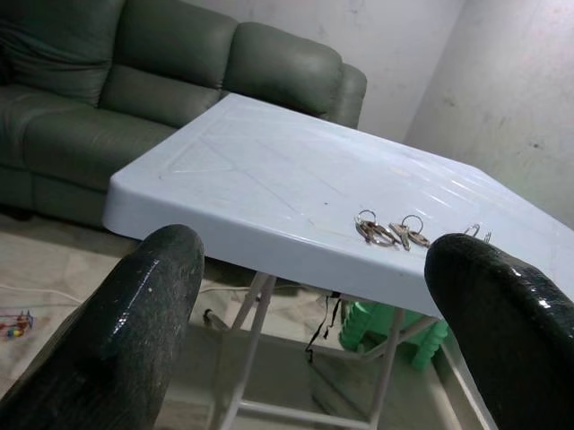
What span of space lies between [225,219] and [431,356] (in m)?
1.184

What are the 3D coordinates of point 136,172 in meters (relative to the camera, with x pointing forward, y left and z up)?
(0.323, 0.139, 0.037)

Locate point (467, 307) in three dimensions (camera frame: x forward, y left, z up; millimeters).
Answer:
(84, -40, -22)

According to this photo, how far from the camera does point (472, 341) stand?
0.082 m

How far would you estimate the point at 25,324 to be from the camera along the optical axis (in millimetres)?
975

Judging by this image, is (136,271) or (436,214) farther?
(436,214)

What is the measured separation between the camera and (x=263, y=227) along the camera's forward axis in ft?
1.011

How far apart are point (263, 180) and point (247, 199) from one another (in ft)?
0.240

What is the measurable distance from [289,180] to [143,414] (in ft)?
1.320

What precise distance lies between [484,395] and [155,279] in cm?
7.3

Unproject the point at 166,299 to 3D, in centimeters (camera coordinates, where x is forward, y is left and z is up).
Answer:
(7.4, 2.6, -1.8)

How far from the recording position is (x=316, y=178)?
0.503 m

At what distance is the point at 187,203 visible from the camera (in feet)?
0.991

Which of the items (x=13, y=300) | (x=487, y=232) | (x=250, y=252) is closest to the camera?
(x=250, y=252)

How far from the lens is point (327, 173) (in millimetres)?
545

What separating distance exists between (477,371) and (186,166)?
35.4 centimetres

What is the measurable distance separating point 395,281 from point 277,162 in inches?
10.10

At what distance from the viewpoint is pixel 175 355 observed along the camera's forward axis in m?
0.081

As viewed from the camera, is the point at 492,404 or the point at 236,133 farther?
the point at 236,133

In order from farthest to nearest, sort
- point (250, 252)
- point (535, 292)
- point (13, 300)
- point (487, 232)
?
point (13, 300) > point (487, 232) > point (250, 252) > point (535, 292)

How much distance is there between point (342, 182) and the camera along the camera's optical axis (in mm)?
522

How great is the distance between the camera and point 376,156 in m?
0.769

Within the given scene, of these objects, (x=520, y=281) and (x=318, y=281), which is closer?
(x=520, y=281)
